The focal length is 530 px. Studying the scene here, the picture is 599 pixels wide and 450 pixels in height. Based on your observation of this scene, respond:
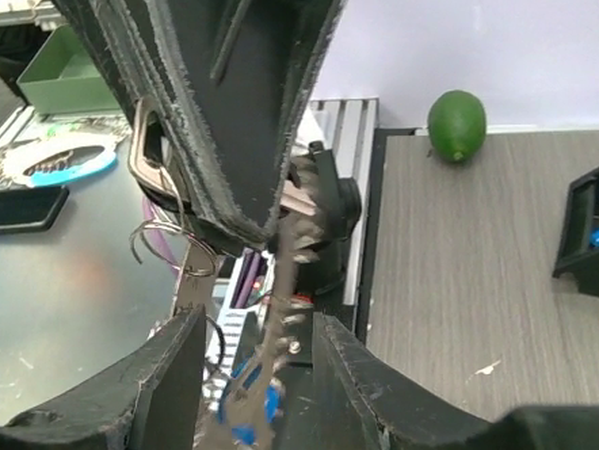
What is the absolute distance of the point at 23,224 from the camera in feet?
2.042

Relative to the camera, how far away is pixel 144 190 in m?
0.114

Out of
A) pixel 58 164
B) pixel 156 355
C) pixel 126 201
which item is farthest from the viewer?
pixel 58 164

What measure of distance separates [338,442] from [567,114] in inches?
27.89

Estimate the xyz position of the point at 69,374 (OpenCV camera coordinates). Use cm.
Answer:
(-21.6, 14.1, 47.7)

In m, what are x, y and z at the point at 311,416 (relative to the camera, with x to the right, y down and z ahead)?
(0.009, 0.155, 0.420)

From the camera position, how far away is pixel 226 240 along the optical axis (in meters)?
0.126

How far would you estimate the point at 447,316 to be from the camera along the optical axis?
0.474 meters

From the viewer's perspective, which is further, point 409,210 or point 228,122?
point 409,210

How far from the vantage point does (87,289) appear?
553mm

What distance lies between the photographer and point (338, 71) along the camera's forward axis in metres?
0.714

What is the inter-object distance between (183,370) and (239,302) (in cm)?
40.9

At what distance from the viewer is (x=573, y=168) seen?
587 millimetres

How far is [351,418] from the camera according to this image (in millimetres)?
81

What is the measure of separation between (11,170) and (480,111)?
61.4 centimetres

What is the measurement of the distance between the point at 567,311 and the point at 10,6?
1.213 m

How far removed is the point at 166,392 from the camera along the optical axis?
0.093 metres

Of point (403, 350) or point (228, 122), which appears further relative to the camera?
point (403, 350)

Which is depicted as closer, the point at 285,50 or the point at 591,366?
the point at 285,50

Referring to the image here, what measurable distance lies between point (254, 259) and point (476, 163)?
27.4 cm

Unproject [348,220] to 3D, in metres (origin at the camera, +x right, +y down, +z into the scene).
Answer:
(0.038, -0.003, 0.425)

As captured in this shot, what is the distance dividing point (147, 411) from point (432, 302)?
43.7 cm

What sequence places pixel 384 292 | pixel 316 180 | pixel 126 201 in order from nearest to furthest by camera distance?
pixel 316 180 < pixel 384 292 < pixel 126 201
